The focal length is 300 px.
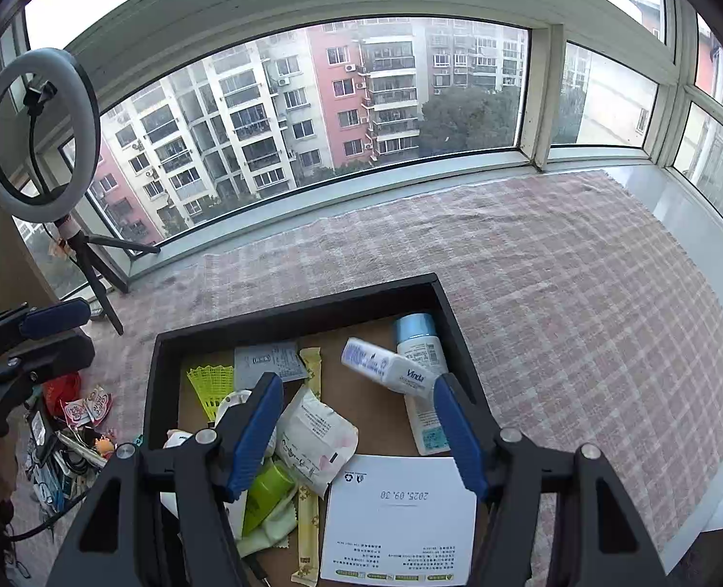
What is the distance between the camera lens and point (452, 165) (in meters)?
0.504

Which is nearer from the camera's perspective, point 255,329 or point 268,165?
point 255,329

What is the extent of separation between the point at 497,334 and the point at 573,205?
13.78 inches

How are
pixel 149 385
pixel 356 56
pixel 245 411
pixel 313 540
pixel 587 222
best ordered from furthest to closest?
1. pixel 587 222
2. pixel 356 56
3. pixel 149 385
4. pixel 313 540
5. pixel 245 411

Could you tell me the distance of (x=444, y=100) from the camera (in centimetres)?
42.4

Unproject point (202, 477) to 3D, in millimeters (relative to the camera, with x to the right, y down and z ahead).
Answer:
(-39, 45, 55)

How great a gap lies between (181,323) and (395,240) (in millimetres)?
334

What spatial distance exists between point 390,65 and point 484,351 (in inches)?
16.86

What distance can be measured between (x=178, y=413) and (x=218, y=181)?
360 mm

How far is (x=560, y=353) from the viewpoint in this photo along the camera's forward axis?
0.923 feet

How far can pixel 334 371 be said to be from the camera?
1.001 feet

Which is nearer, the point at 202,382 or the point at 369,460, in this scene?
the point at 369,460

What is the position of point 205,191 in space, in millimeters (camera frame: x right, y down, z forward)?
(-264, -175, 432)

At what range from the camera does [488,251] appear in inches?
15.16

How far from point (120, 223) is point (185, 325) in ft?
0.858

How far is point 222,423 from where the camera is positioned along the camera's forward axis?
7.8 centimetres

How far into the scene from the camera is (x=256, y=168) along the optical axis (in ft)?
1.432

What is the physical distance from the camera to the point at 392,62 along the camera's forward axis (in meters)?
0.355

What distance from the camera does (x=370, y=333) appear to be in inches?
12.89

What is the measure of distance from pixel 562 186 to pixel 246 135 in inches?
23.22

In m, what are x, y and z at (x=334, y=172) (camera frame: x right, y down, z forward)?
(-0.047, -0.211, 0.487)

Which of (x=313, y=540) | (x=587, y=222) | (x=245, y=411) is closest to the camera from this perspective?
(x=245, y=411)

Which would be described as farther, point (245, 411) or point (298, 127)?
point (298, 127)
